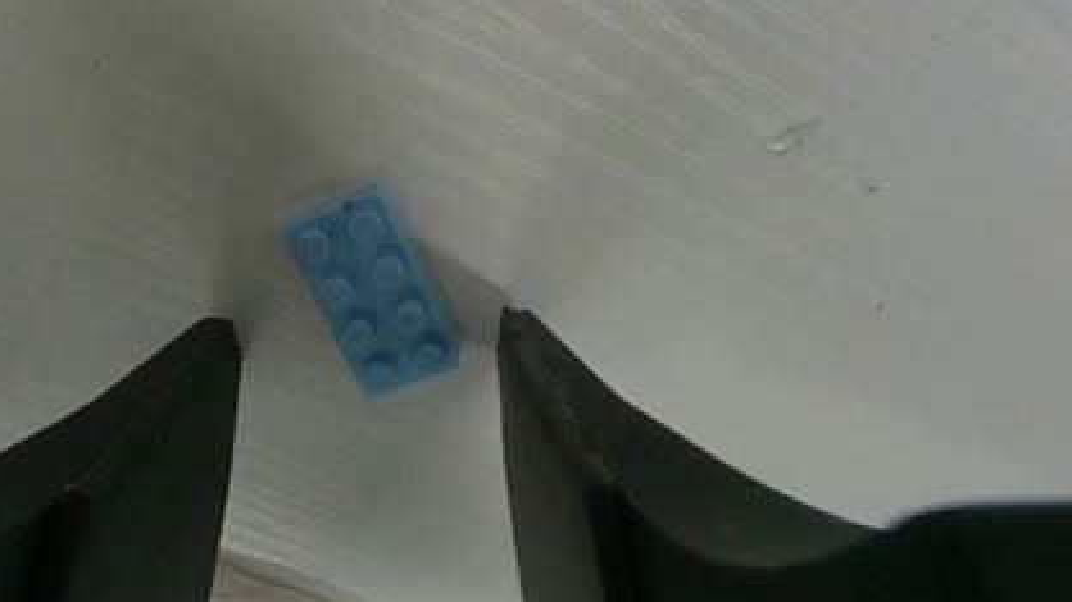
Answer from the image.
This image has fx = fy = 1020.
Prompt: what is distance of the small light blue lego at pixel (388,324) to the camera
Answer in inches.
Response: It's roughly 5.9 in from the lens.

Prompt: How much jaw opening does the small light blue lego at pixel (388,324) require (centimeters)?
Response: Around 1.6 cm, I'd say.

